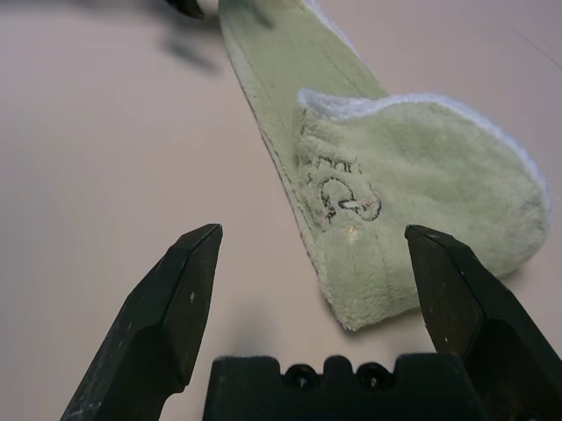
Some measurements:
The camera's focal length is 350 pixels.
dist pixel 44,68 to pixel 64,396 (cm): 23.1
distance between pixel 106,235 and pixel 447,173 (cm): 19.0
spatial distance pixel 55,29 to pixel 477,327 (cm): 35.5
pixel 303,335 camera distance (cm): 16.8
